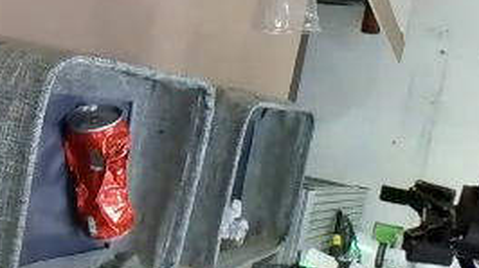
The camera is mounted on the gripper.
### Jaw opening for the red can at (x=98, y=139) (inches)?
Somewhere near 2.0 in.

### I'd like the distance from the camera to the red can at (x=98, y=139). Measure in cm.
55.0 cm, roughly.

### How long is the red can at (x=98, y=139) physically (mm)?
Approximately 126 mm.

